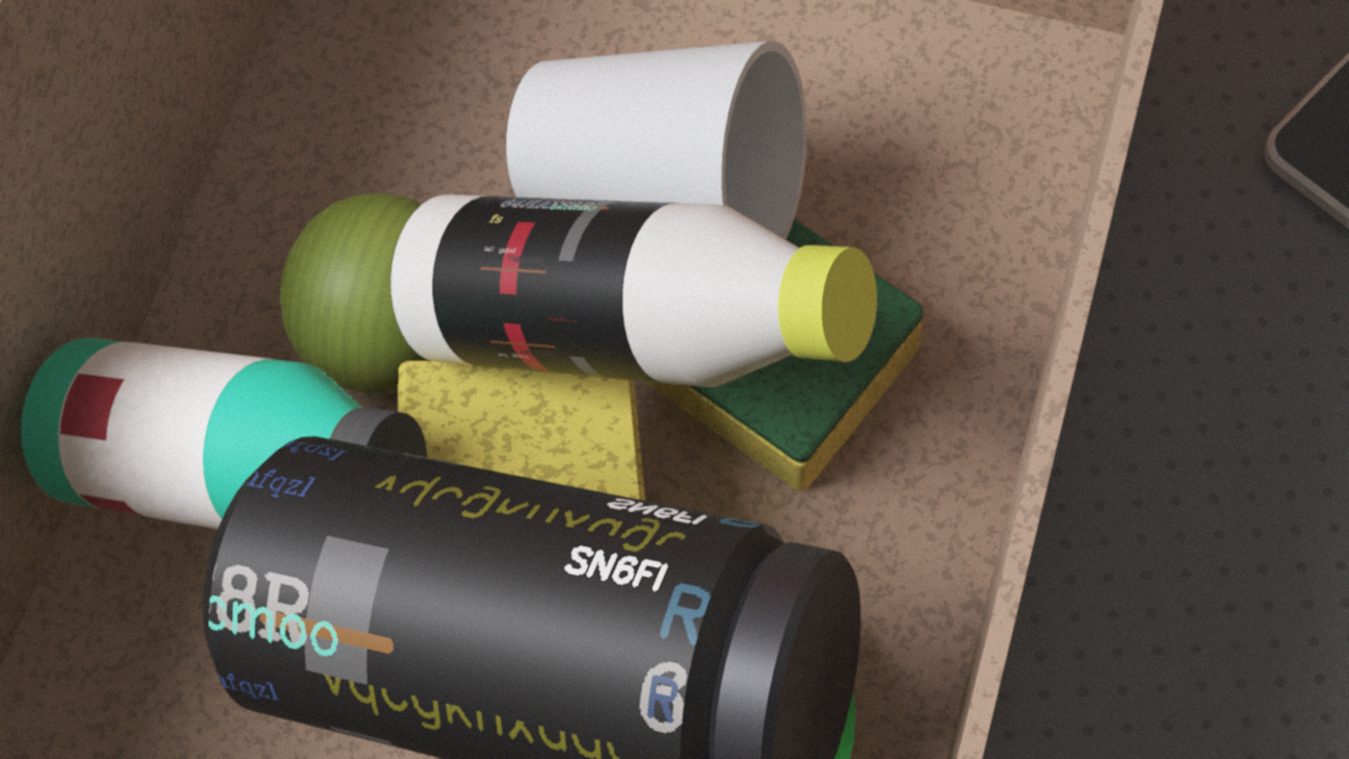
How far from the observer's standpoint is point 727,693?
0.481 m

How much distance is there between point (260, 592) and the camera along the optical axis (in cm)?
52.0

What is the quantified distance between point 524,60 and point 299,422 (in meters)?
0.206

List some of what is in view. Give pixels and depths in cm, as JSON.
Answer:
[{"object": "jar", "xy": [522, 615], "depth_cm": 49.6}]

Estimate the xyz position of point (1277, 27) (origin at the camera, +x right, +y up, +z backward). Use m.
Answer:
(0.207, 0.121, -0.753)

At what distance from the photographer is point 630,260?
1.913ft

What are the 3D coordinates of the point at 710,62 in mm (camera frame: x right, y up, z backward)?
(11, 94, -647)

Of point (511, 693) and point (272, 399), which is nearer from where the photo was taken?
point (511, 693)

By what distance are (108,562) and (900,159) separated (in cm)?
29.1

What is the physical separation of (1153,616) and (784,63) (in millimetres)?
205

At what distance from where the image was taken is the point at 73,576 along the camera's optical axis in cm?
69.3

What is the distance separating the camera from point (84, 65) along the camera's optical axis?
63.6cm

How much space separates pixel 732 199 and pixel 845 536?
0.369 feet

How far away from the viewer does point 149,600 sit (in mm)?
689

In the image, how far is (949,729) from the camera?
2.169 ft

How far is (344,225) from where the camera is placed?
0.668 m

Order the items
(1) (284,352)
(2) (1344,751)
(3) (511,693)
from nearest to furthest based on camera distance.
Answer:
1. (3) (511,693)
2. (2) (1344,751)
3. (1) (284,352)

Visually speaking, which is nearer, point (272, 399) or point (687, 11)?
point (272, 399)
